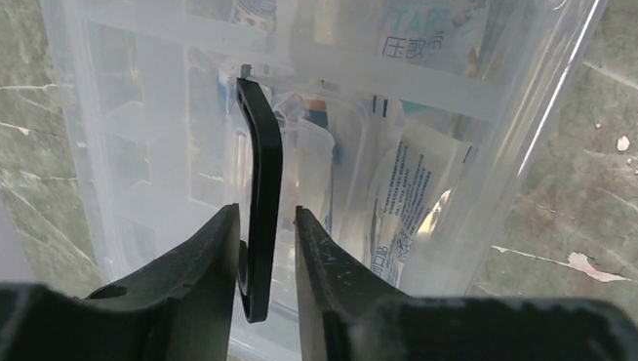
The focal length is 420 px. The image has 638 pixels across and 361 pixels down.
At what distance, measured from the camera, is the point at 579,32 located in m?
0.207

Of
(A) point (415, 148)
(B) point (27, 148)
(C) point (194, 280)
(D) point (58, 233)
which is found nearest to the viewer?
(C) point (194, 280)

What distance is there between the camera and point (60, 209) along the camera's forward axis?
1.466ft

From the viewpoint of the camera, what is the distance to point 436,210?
0.141 metres

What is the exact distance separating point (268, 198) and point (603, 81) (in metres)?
0.190

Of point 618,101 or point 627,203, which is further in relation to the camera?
point 627,203

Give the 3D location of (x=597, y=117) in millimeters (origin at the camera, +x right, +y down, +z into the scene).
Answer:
(141, -32, 224)

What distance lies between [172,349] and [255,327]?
0.149 metres

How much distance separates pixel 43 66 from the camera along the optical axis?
0.344m

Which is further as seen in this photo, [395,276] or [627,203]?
[627,203]

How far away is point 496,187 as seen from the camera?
12.7 centimetres

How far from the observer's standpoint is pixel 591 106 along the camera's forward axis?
222 mm

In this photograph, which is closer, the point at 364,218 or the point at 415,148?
the point at 415,148

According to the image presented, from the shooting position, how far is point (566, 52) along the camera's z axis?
213mm

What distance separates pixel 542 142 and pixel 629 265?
0.303 ft

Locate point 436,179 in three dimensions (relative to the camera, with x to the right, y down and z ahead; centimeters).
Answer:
(3.7, -0.1, 13.5)

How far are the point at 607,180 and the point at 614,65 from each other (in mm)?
64

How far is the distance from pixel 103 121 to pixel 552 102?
8.60 inches

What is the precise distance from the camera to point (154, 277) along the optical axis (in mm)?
82

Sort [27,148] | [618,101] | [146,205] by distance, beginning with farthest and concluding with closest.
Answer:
[27,148] → [618,101] → [146,205]

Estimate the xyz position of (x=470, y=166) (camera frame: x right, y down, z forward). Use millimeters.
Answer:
(44, -4, 128)

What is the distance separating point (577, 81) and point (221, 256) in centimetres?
20.2

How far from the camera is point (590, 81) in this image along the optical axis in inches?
8.53
